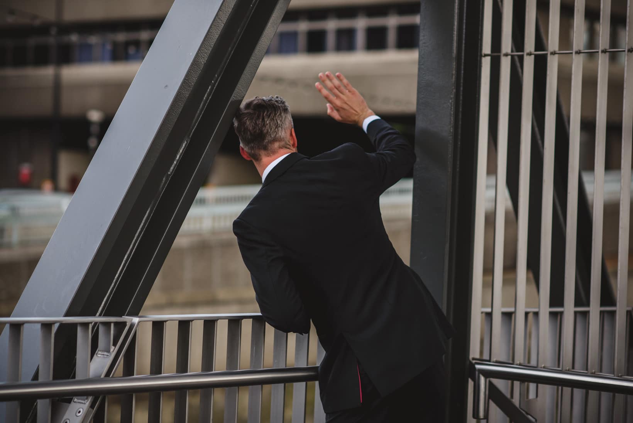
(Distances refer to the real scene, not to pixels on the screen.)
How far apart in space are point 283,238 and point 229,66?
70cm

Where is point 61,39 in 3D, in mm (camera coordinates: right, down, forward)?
(-12437, -8392, 29125)

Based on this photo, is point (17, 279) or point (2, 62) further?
point (2, 62)

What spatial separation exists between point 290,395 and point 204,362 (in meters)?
11.4

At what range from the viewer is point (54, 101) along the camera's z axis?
24.4 meters

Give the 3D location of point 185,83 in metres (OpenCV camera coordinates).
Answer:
(-0.44, -0.43, 2.02)

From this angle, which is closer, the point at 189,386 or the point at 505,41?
the point at 189,386

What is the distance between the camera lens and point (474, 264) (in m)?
2.55

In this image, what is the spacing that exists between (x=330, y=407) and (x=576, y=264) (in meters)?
1.68

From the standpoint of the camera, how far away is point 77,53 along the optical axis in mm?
29938

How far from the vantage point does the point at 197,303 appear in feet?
40.6

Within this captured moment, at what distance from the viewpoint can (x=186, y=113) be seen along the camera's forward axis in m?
2.07

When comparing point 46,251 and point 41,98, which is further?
point 41,98

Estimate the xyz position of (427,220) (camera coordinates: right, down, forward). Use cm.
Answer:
(47, 4, 251)

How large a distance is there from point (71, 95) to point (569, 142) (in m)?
28.0

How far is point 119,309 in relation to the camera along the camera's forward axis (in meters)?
2.10

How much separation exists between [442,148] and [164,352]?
4.44 feet

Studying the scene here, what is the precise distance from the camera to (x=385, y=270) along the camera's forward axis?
205 cm

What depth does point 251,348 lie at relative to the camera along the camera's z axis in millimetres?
2252

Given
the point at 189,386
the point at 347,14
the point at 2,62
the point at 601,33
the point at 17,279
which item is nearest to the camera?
the point at 189,386

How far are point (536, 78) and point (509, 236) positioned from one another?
12.2m

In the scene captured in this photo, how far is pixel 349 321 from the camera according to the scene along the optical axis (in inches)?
78.9

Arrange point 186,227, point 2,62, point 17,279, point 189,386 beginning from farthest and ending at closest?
point 2,62 → point 186,227 → point 17,279 → point 189,386
